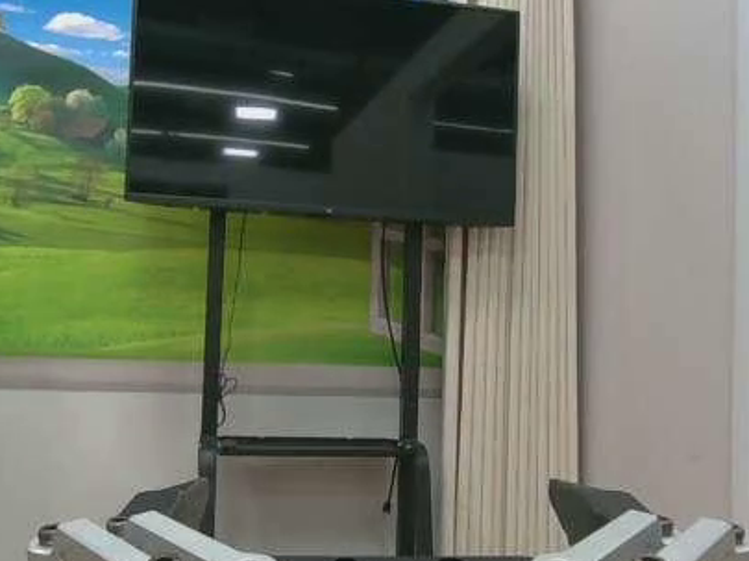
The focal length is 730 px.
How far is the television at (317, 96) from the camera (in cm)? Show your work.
Physical size ≈ 95.1 cm
Edges: (130, 82), (517, 111)
Size in the image = √((517 − 130)² + (111 − 82)²) = 388 px
Distance = focal length × physical size ÷ size in the image = 730 × 95.1 ÷ 388 = 178.9 cm
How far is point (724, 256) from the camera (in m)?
1.46
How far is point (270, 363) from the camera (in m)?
1.97
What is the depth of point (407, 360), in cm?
191.3
